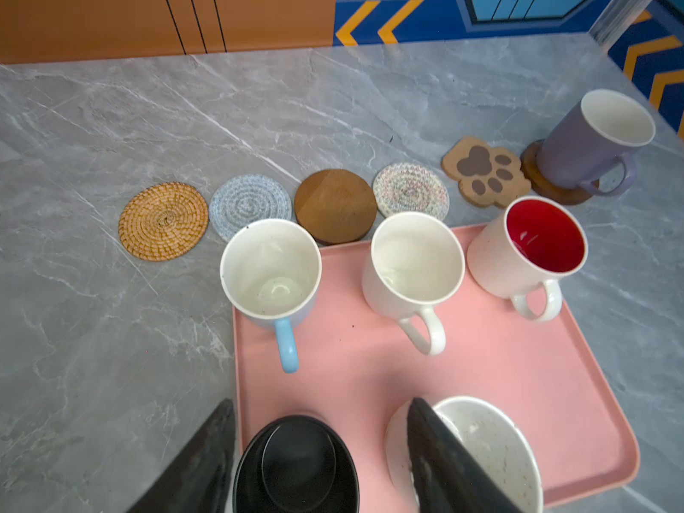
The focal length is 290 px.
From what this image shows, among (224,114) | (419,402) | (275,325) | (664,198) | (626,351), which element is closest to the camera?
(419,402)

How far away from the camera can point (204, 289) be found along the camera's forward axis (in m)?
0.324

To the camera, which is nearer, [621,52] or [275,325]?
[275,325]

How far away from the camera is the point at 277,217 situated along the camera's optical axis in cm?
36.4

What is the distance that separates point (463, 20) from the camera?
1.892 ft

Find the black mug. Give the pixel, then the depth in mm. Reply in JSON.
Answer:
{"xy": [296, 462], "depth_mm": 264}

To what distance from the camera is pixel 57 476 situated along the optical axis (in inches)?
9.60

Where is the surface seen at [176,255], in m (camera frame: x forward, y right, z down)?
(0.332, -0.199, -0.002)

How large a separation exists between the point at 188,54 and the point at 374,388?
60.7cm

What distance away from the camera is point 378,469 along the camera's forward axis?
27.6 cm

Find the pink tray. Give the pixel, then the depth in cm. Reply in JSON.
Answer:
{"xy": [500, 377], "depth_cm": 32.3}

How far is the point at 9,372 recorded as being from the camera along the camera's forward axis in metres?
0.268

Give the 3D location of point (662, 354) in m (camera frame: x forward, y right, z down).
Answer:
(0.360, 0.368, 0.105)

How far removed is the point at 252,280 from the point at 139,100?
36.4 centimetres

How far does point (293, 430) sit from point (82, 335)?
0.797 feet

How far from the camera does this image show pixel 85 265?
1.044 feet

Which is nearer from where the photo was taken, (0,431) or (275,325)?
(275,325)

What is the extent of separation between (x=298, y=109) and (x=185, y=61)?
0.720ft

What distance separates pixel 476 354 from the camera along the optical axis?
33.0 cm
